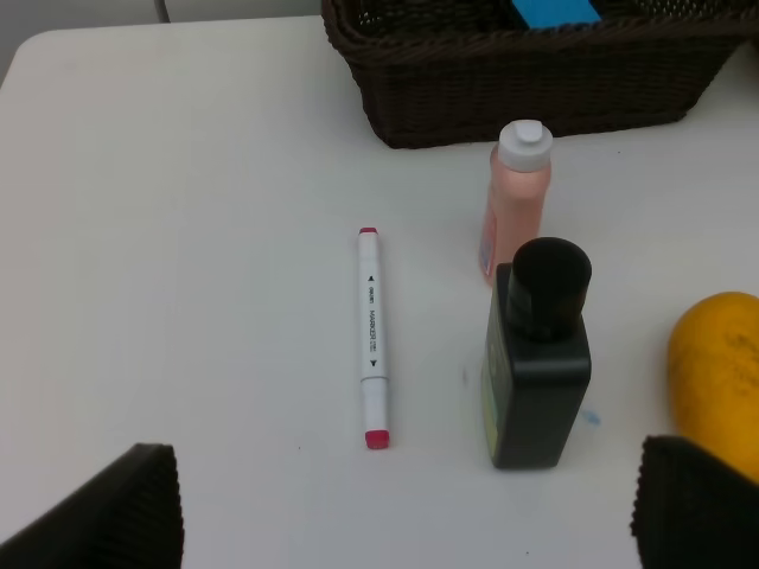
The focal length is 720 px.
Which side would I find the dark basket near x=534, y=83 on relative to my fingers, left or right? right
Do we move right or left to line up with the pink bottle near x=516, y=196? right
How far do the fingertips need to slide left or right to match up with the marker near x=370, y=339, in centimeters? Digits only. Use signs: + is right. -1.1
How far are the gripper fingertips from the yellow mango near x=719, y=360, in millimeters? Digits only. 282
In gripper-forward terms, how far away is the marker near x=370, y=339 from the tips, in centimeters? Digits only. 26.8
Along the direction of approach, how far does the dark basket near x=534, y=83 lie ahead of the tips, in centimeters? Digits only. 39.4
